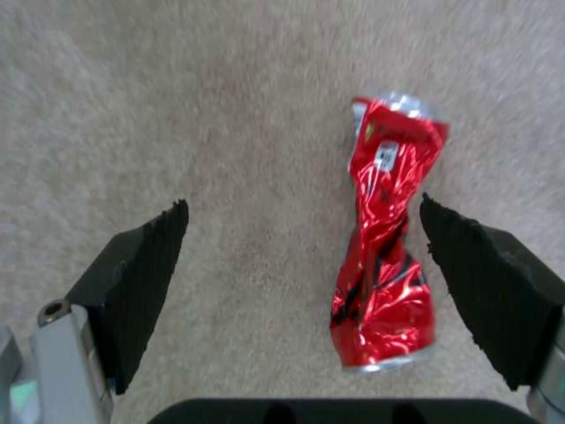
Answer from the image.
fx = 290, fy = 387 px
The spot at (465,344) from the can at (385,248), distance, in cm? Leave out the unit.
7.6
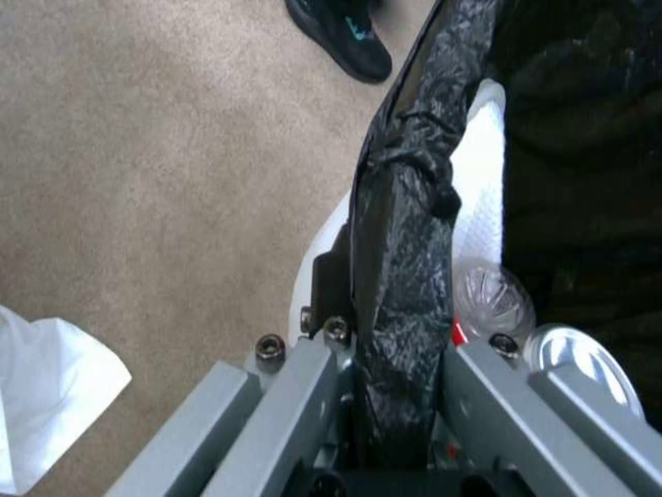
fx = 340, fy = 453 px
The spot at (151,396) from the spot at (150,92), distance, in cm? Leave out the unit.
35.2
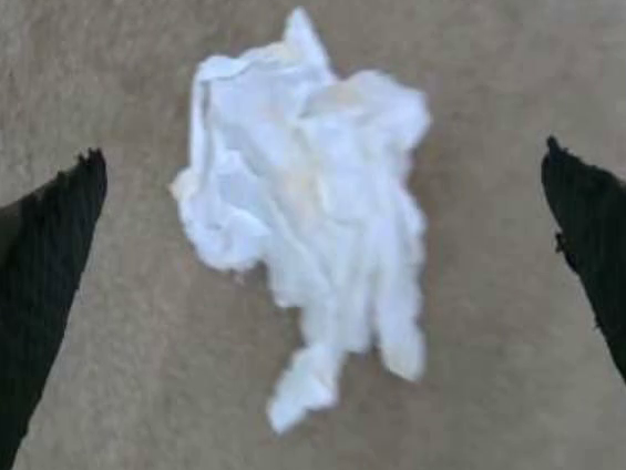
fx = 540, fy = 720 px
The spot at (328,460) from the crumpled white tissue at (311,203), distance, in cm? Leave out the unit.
7.3
